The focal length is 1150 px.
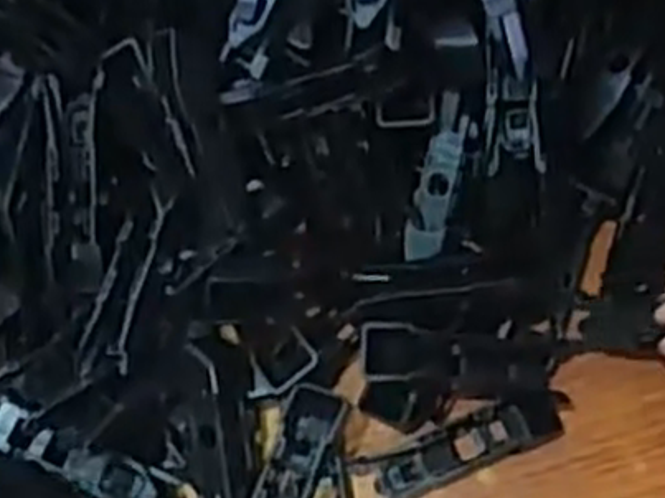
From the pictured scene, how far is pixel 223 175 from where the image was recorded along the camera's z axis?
1.168 ft

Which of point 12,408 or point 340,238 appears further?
point 340,238

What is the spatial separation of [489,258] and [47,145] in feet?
0.48

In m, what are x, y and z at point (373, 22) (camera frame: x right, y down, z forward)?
(0.013, -0.069, 0.348)

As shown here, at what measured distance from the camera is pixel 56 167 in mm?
370

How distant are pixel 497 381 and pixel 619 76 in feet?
0.35

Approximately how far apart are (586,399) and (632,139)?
0.09 m

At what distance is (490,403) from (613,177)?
87 millimetres

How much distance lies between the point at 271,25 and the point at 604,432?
0.17m

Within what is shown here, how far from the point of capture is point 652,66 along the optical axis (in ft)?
1.23

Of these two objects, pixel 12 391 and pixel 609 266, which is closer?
pixel 12 391

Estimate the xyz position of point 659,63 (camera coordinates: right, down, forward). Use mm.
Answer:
(108, -62, 374)

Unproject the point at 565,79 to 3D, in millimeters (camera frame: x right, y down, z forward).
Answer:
(76, -55, 368)

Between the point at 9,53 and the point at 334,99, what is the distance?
0.11m

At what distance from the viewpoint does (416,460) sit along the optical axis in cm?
37.3

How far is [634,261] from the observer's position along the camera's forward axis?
0.39 m

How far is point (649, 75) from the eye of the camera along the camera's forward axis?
1.225ft

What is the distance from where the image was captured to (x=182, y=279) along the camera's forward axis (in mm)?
365

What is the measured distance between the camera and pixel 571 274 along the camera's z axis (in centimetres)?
38.4

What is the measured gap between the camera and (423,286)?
372 mm

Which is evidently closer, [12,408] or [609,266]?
[12,408]
